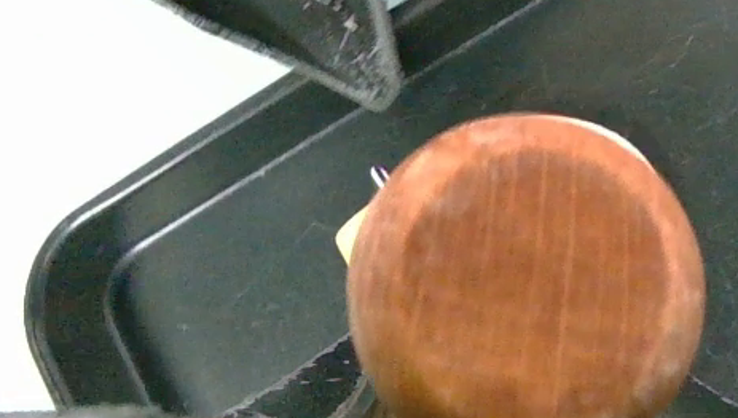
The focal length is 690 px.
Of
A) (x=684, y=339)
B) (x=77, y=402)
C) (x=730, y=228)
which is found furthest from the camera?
(x=77, y=402)

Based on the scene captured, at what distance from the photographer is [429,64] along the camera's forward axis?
0.791 feet

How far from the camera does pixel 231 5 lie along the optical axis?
20.2 centimetres

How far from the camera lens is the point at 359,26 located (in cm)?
21.3

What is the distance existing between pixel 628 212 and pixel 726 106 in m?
0.168

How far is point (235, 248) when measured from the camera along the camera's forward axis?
26.2 centimetres

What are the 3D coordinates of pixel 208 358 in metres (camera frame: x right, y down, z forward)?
(-0.057, 0.054, 0.262)

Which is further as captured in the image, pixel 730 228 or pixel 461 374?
pixel 730 228

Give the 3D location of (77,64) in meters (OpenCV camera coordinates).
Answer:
(-0.111, -0.056, 0.290)

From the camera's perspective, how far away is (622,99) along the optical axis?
0.219 meters

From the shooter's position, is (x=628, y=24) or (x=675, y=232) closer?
(x=675, y=232)

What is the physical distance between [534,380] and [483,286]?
1.1cm

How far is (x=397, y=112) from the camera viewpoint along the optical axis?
0.803 feet

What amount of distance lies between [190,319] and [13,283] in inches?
3.02

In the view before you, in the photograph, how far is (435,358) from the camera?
69 millimetres

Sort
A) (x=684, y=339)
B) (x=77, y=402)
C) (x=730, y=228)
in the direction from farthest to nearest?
(x=77, y=402), (x=730, y=228), (x=684, y=339)

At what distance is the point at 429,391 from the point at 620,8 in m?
0.192

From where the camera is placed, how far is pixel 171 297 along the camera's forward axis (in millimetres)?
269

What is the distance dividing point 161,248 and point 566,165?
222 mm

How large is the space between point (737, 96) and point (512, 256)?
7.00 inches

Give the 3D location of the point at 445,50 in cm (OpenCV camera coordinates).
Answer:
(2.7, -5.5, 23.7)

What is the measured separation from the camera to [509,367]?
67mm

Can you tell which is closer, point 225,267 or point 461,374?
point 461,374
